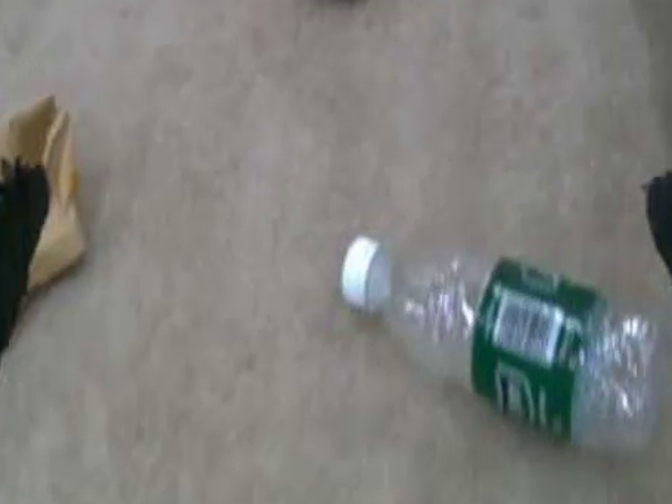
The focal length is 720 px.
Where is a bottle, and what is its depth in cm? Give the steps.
Pixel: (529, 338)
Edges: (347, 256), (656, 401)
Span in pixels = √((656 − 347)² + (401 − 256)²) = 341 px
Real span ≈ 17.8 cm
Depth = focal length × real span ÷ span in pixels = 720 × 17.8 ÷ 341 = 37.6 cm
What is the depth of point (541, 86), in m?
0.53
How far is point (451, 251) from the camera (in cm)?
47.0
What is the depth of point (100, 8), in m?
0.68
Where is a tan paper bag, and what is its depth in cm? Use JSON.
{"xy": [34, 134], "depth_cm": 52.2}
